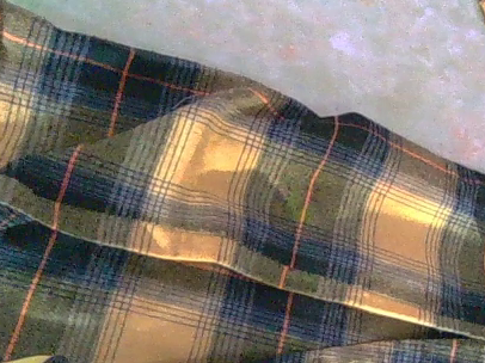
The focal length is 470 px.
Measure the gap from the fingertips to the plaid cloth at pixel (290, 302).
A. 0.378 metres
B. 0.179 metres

B

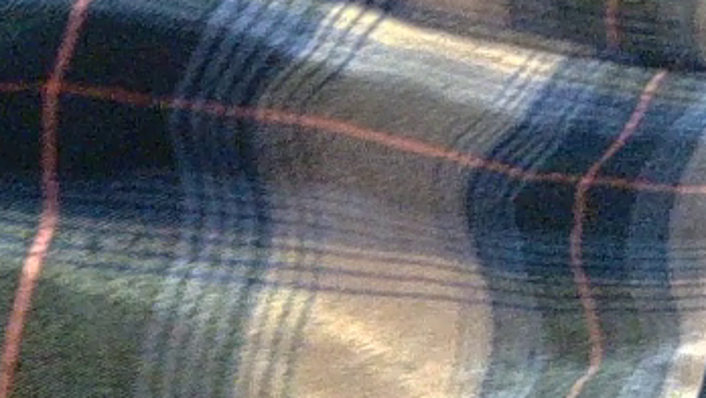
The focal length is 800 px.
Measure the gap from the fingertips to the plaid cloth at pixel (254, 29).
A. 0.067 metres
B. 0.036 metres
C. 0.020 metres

A

